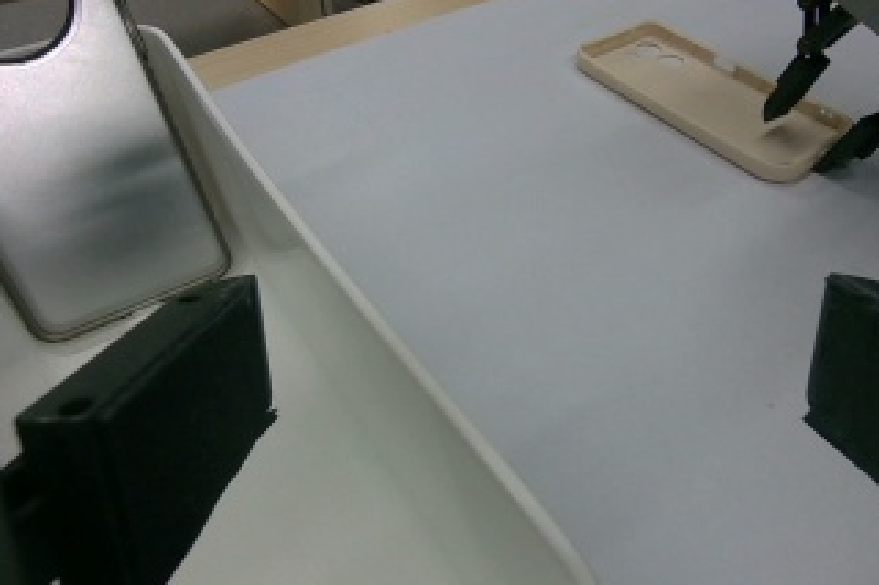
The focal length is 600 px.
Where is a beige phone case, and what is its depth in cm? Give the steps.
Pixel: (699, 92)
Opposite edges: (591, 41), (820, 156)
Size in the image = sqrt((820 - 591)^2 + (156 - 41)^2) = 256 px
Physical size ≈ 16.9 cm
Distance from the camera = focal length * physical size / size in the image = 600 * 16.9 / 256 = 39.6 cm
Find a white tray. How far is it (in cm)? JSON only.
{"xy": [363, 339], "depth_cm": 14.8}
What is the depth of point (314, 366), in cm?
23.4
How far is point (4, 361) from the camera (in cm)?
23.1
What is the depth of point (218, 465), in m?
0.081
